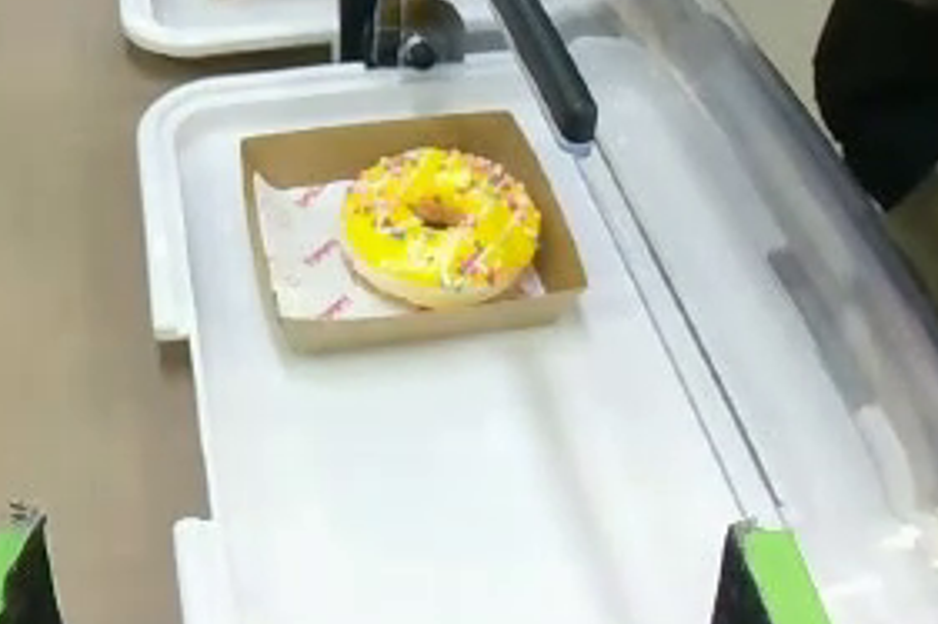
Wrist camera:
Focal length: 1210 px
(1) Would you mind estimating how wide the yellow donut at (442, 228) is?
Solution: About 9.1 centimeters
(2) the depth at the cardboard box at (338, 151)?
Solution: About 61.6 centimeters
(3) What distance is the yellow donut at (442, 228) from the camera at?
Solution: About 56.8 centimeters
